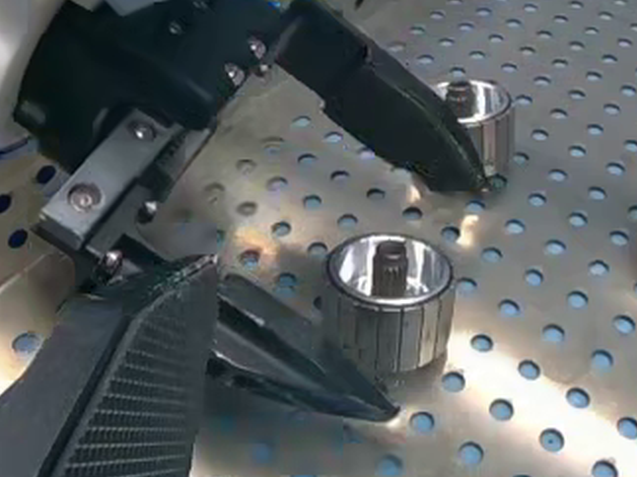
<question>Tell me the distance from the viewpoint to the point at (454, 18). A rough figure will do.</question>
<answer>Looking through the camera, the point at (454, 18) is about 13 inches away.</answer>
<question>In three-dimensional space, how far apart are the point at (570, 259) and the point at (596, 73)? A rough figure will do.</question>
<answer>The point at (596, 73) lies at a distance from the point at (570, 259) of about 4 inches.</answer>
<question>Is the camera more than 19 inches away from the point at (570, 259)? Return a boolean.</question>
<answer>False</answer>
